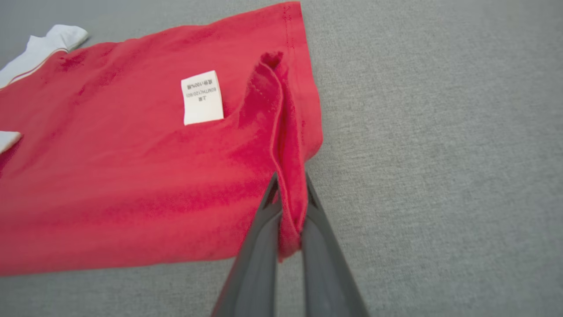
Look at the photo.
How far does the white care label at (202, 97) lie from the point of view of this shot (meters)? Around 0.145 m
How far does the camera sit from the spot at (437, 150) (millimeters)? Around 144 mm
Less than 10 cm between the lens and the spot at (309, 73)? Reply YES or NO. NO
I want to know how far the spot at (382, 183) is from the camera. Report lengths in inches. Around 5.5 in
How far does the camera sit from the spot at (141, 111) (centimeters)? Around 18.4 cm
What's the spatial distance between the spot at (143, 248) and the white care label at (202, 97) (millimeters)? Around 105 mm
